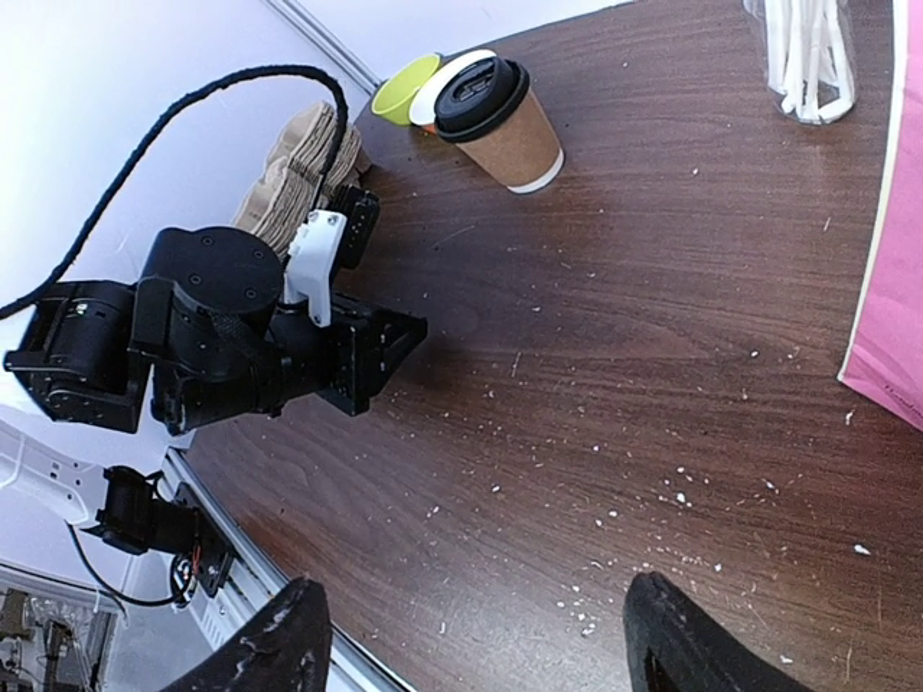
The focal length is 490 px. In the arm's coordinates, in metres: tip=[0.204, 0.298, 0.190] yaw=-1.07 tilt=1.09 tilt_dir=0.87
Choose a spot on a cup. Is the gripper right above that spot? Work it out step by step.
Cup: pixel (488, 108)
Going straight down, the gripper lands at: (674, 595)
Offset right in the picture ≈ -0.035 m
Offset up in the picture ≈ 0.324 m
Picture right, in the arm's axes = (cos(yaw), sin(yaw)) = (cos(-1.07), sin(-1.07)) = (0.480, -0.877)
Picture up, in the arm's axes = (-sin(yaw), cos(yaw)) = (0.877, 0.480)
Move = offset right × picture right + offset up × picture up = -0.035 × (0.480, -0.877) + 0.324 × (0.877, 0.480) = (0.267, 0.186) m
Goal = tip + move = (0.204, 0.298) + (0.267, 0.186) = (0.471, 0.484) m
Length of the move = √(0.267² + 0.186²) = 0.325 m
Lined up (within 0.02 m)? 0.325 ≥ 0.02, so no
